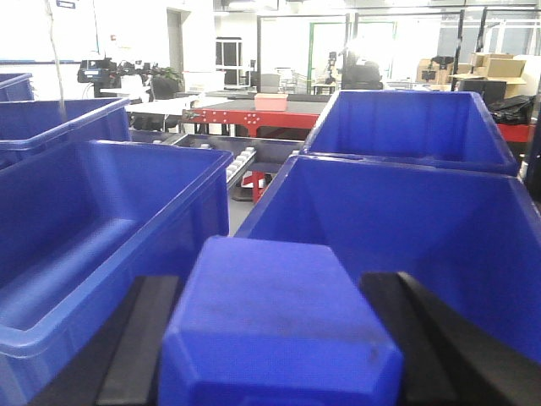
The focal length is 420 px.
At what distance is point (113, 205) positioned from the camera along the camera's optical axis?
77.1cm

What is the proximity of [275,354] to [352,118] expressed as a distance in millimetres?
1201

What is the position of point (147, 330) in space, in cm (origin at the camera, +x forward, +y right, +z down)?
(8.5, -2.5, 2.9)

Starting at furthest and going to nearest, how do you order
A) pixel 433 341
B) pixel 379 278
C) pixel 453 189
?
1. pixel 453 189
2. pixel 379 278
3. pixel 433 341

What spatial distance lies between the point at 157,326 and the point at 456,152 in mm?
1204

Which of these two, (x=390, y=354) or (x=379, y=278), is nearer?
(x=390, y=354)

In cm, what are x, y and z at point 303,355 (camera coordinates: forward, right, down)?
(7.0, 0.5, 2.8)

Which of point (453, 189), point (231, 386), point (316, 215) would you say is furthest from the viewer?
point (316, 215)

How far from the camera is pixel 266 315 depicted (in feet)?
0.26

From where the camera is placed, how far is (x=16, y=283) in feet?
1.95

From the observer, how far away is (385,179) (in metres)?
0.68

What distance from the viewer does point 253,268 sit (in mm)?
101

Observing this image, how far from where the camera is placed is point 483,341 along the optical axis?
3.18 inches

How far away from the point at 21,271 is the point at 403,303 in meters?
0.67

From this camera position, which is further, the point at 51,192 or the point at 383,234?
the point at 51,192

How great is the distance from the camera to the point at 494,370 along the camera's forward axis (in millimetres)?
71

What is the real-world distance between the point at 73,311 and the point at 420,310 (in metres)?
0.34

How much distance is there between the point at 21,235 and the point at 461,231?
28.02 inches

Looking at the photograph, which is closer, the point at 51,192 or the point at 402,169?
the point at 402,169

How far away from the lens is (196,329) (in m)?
0.07

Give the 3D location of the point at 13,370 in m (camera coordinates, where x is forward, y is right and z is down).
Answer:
(0.325, -0.199, 0.141)

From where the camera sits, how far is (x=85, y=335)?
14.66 inches

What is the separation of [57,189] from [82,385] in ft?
2.65
